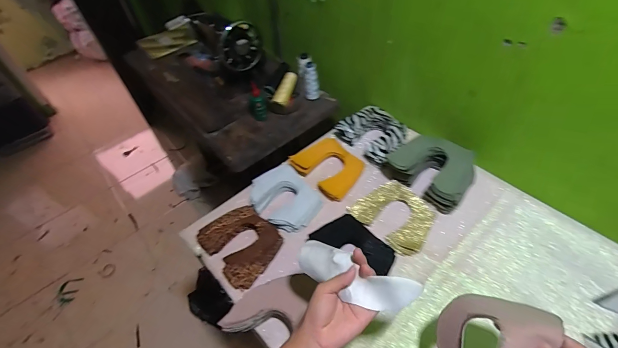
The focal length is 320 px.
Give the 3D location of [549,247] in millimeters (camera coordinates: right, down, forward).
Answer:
(468, 143, 616)

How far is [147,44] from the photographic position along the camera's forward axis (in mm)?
1296

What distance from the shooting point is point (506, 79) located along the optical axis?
0.601 meters

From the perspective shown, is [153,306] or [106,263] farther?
[106,263]

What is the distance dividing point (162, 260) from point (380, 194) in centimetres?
117.5

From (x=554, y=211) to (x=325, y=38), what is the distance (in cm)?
75.3

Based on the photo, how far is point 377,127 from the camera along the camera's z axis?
0.855 meters

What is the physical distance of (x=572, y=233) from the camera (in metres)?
0.628

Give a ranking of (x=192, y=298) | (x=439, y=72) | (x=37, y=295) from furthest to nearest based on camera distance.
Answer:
(x=37, y=295) > (x=192, y=298) > (x=439, y=72)

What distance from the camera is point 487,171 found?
2.428 feet

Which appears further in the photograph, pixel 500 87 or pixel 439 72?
pixel 439 72

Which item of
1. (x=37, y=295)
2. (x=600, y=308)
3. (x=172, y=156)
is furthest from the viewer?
(x=172, y=156)

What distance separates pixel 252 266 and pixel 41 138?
242.5cm

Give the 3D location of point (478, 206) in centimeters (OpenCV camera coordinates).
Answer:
(36.3, 7.0, 67.6)

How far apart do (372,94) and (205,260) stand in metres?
0.620

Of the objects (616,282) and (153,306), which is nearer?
(616,282)

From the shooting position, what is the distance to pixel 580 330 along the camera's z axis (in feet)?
1.689

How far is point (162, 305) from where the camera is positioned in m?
1.362

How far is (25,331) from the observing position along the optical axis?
1347mm

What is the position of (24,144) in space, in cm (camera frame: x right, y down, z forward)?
(-194.3, -20.4, 215.9)

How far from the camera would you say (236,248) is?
67.0 centimetres

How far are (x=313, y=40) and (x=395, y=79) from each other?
354 millimetres

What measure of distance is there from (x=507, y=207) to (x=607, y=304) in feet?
0.716
